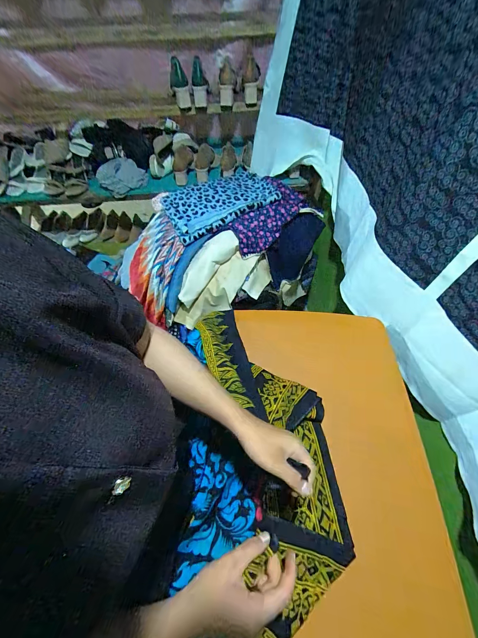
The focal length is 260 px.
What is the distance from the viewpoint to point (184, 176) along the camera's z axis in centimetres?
110.7

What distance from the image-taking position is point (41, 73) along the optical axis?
3.208 feet

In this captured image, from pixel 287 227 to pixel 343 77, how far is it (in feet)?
1.491

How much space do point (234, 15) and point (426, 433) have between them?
1315 mm

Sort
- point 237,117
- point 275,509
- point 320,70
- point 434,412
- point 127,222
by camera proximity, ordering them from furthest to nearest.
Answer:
point 127,222 > point 237,117 > point 320,70 > point 434,412 > point 275,509

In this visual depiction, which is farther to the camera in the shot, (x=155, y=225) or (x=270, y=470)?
(x=155, y=225)

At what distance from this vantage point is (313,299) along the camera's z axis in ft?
4.823

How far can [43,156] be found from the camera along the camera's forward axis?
1072 millimetres

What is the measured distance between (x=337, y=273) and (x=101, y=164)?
1179mm

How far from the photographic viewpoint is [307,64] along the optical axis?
824 millimetres

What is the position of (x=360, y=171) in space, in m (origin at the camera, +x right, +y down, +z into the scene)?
(0.382, -0.464, 0.827)

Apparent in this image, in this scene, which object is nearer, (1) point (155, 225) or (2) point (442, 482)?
(2) point (442, 482)

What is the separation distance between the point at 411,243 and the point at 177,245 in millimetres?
642

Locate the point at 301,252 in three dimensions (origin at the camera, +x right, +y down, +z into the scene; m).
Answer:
(0.230, -0.246, 0.972)

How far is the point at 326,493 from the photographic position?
49.4 cm

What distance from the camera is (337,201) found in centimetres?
101.3

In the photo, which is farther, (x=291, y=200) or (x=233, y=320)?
(x=291, y=200)

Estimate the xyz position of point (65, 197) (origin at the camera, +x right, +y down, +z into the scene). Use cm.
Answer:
(-75.7, -53.0, 114.6)

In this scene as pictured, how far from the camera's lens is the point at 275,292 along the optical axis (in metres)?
0.982

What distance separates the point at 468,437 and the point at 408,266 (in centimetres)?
39.2

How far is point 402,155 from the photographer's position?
577 millimetres

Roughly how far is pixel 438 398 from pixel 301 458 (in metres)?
0.503

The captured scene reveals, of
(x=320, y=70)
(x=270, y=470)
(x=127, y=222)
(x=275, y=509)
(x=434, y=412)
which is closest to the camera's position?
(x=270, y=470)
